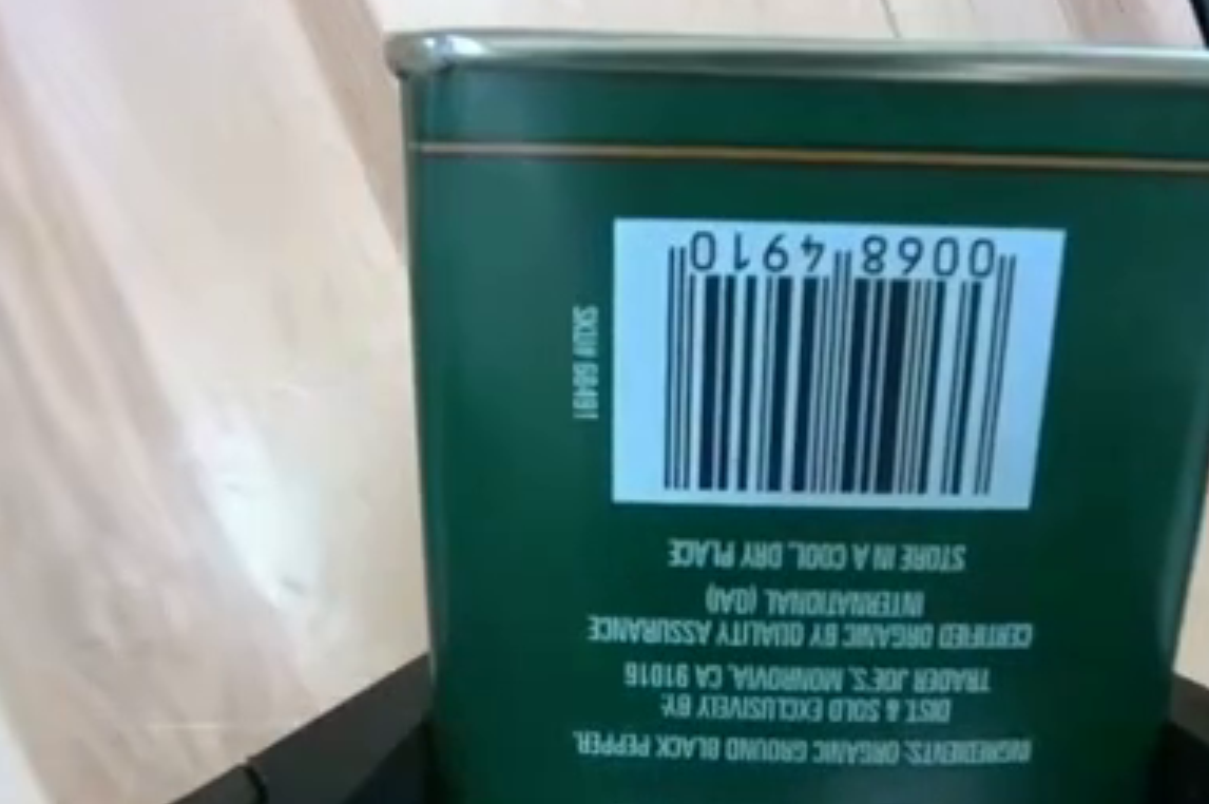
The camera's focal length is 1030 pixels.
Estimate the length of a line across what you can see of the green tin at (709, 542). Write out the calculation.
True span: about 5.3 cm
Edges: (428, 535), (1187, 556)
Span in the image = sqrt((1187 - 428)^2 + (556 - 535)^2) = 759 px
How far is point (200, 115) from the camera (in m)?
0.16
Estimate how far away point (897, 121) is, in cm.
6.2
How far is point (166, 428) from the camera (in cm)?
16.5
